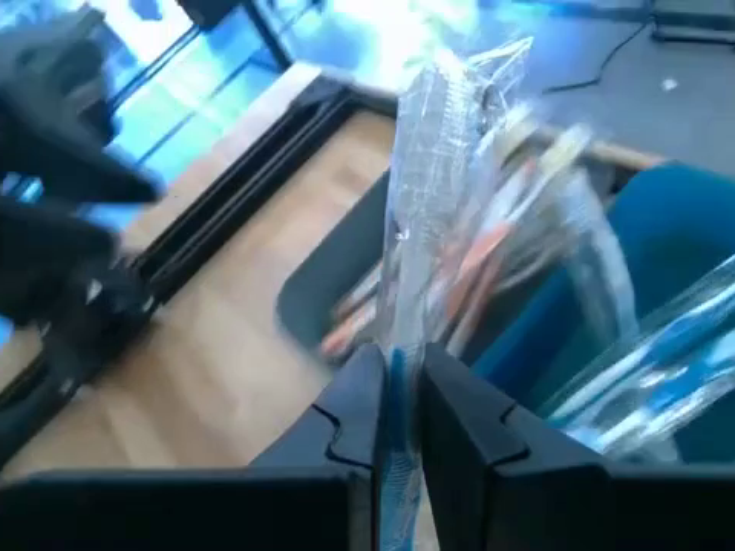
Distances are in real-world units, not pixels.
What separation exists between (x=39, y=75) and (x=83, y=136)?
4.0cm

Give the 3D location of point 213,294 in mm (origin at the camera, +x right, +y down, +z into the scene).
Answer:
(-153, 19, 487)

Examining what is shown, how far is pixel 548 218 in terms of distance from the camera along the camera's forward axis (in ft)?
0.972

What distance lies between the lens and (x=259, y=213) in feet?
1.735

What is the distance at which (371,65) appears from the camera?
2.239 metres

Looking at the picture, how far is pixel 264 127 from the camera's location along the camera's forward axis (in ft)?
1.977

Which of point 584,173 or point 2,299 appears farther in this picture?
point 2,299

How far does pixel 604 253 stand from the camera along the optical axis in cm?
27.0

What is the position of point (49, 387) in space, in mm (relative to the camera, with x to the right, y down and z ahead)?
(-314, 111, 478)

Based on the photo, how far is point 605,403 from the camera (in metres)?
0.238

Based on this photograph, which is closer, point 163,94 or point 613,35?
point 613,35

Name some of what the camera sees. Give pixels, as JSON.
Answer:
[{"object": "blue handle", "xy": [395, 401]}]

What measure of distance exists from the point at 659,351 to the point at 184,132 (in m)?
2.727

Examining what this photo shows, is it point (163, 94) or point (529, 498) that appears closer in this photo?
point (529, 498)

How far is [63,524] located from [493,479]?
43mm

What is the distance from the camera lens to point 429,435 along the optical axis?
8.5 centimetres

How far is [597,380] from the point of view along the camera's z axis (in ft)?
0.842

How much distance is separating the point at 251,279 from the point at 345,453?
0.431m
